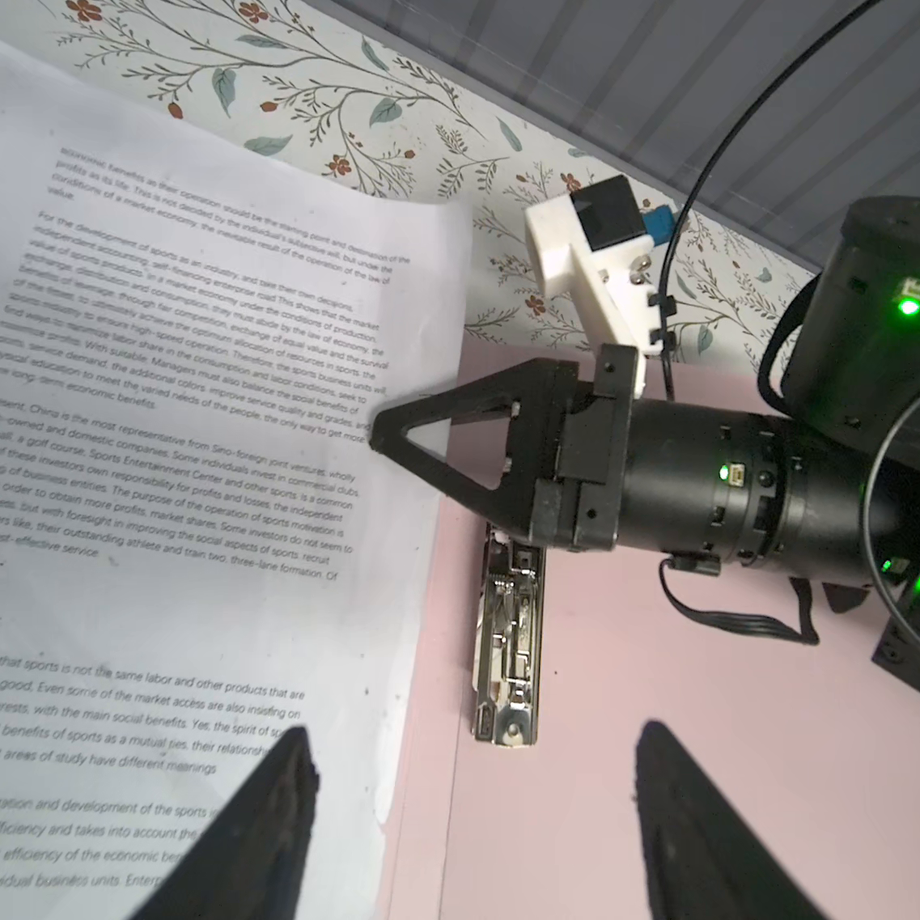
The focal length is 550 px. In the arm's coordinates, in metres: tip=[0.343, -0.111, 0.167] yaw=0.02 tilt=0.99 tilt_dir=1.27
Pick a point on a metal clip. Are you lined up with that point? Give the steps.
Metal clip: at (507, 643)
Going straight down, the gripper lands at: (305, 741)
Error right in the image ~ 0.088 m
Error up in the image ~ 0.037 m
Image right, in the arm's axes = (cos(yaw), sin(yaw)) = (cos(0.02), sin(0.02)) = (1.000, 0.020)
Image up, in the arm's axes = (-sin(yaw), cos(yaw)) = (-0.020, 1.000)
Move = error right * image right + error up * image up = 0.088 * (1.000, 0.020) + 0.037 * (-0.020, 1.000) = (0.087, 0.039) m
New position = tip + move = (0.343, -0.111) + (0.087, 0.039) = (0.430, -0.072) m
Distance to move = sqrt(0.087**2 + 0.039**2) = 0.095 m
Lined up (within 0.02 m)? 0.095 >= 0.02, so no
